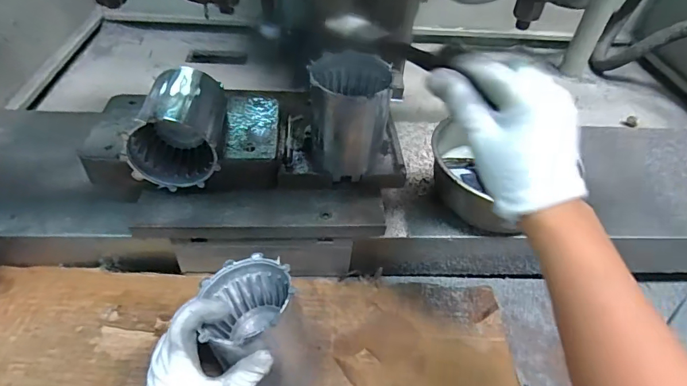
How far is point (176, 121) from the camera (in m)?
0.448
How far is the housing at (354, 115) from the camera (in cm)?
51.2
